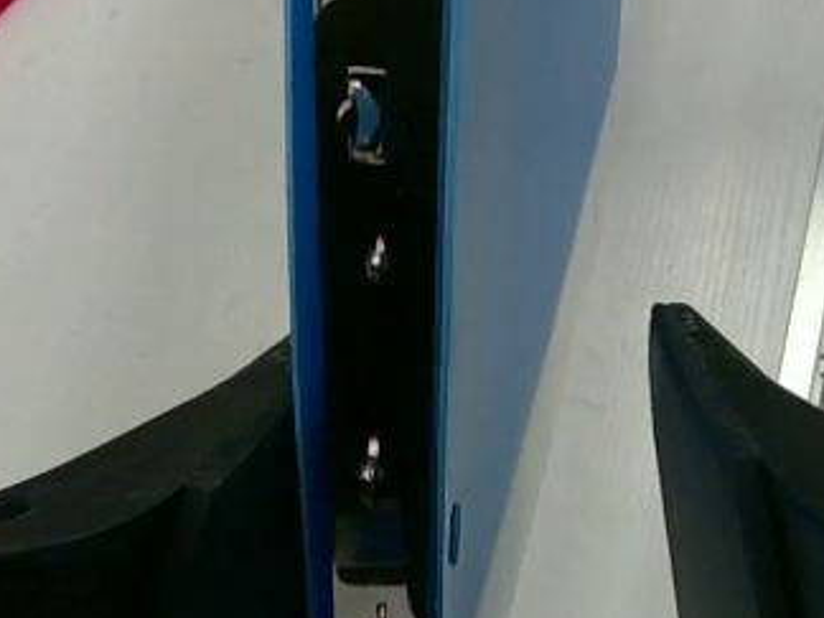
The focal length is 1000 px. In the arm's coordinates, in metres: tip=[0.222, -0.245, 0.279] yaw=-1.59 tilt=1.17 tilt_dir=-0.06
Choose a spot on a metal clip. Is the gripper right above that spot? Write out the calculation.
Metal clip: pixel (362, 230)
Where the gripper would land: (483, 444)
Offset right in the picture ≈ -0.015 m
Offset up in the picture ≈ -0.001 m
Picture right, in the arm's axes = (cos(yaw), sin(yaw)) = (cos(-1.59), sin(-1.59)) = (-0.019, -1.000)
Picture up, in the arm's axes = (-sin(yaw), cos(yaw)) = (1.000, -0.019)
Move = offset right * picture right + offset up * picture up = -0.015 * (-0.019, -1.000) + (-0.001) * (1.000, -0.019) = (-0.001, 0.015) m
New position = tip + move = (0.222, -0.245) + (-0.001, 0.015) = (0.221, -0.230) m
Distance to move = sqrt((-0.001)^2 + 0.015^2) = 0.015 m
Lined up (within 0.02 m)? 0.015 < 0.02, so yes
